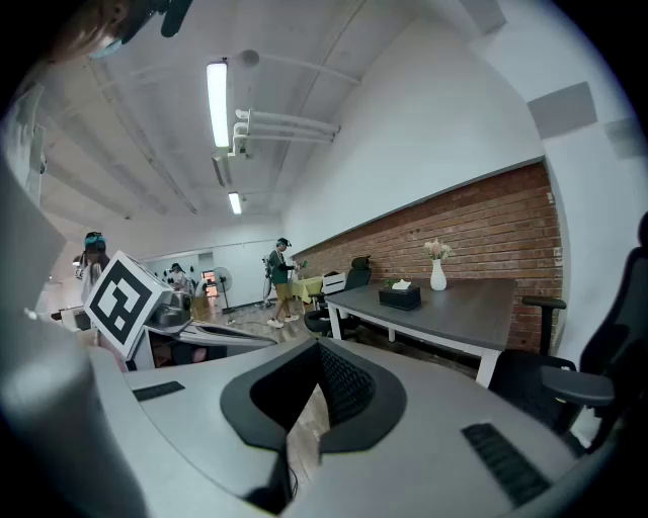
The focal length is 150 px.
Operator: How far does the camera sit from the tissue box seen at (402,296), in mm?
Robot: Roughly 716 millimeters
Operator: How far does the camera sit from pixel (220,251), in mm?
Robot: Roughly 4230 millimeters
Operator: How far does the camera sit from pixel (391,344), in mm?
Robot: Roughly 1529 millimeters
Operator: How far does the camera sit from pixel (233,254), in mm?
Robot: Roughly 4369 millimeters
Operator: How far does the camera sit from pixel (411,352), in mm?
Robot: Roughly 1291 millimeters
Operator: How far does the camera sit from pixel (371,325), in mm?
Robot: Roughly 2008 millimeters
